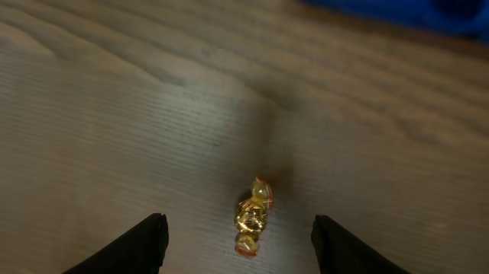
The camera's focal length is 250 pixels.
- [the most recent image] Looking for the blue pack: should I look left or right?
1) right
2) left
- 1
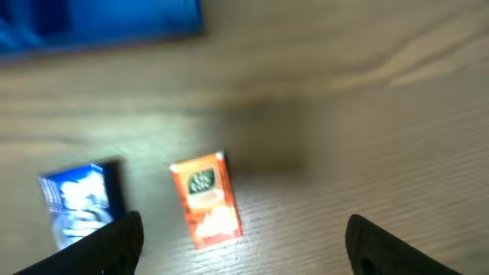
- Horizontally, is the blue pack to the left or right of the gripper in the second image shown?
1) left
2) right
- 1
